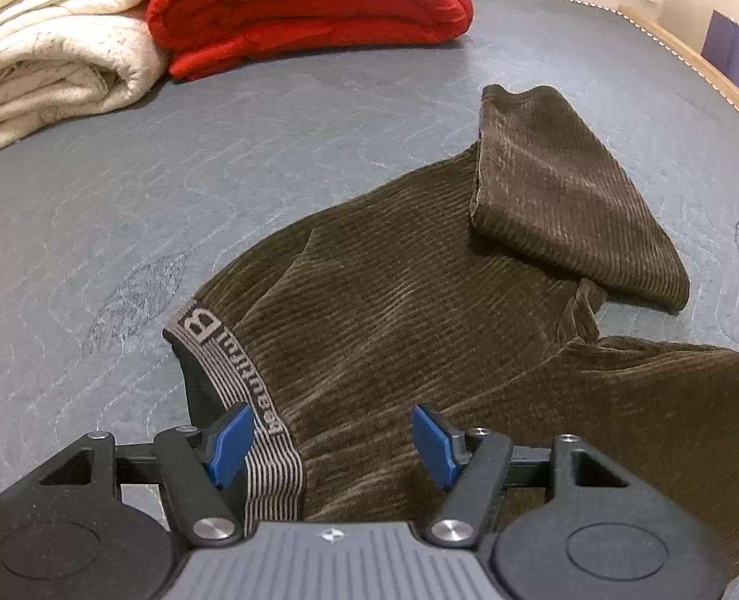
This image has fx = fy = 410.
Ranking pixel <347, 199> and pixel <492, 485> by distance from the camera, which comes out farther?

pixel <347, 199>

If I'm looking through this camera, how far away is pixel <473, 551>? Use cm. Round it.

6

Determine whether pixel <450, 310> is positioned farther from the camera than pixel <347, 577>.

Yes

please estimate depth for pixel <494, 427>
Use cm. Round it.

27

From where this photo was taken, how far away is pixel <294, 231>? Use cm. Round it.

36

how far is pixel <450, 310> from pixel <347, 577> in real life
Use cm. Round it.

29

